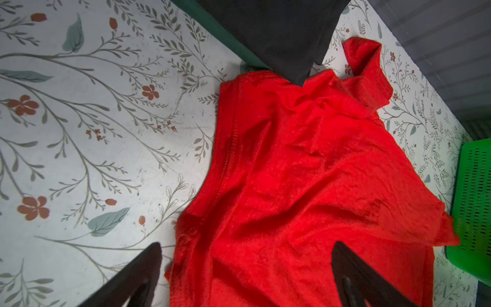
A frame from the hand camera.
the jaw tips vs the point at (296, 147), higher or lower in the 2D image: Lower.
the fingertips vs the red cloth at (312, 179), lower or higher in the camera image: Lower.
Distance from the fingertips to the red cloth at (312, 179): 181 mm.
